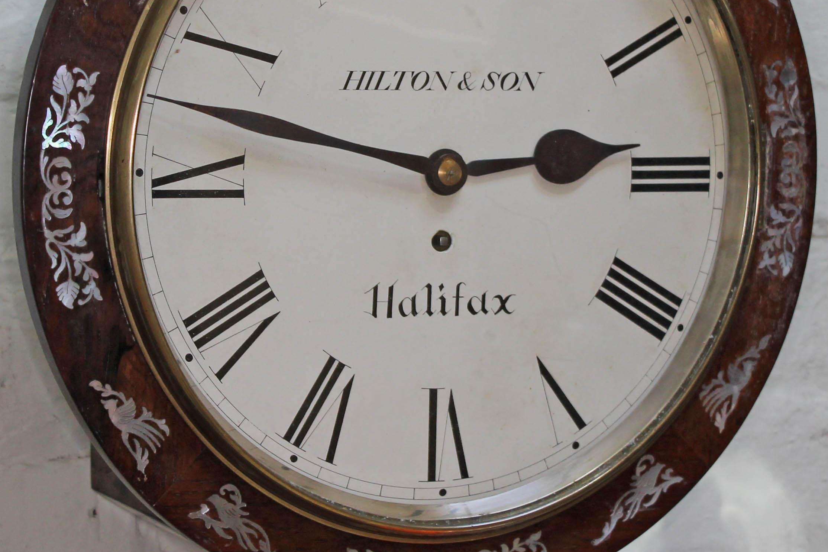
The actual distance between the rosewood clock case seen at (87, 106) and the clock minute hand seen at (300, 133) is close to four inches.
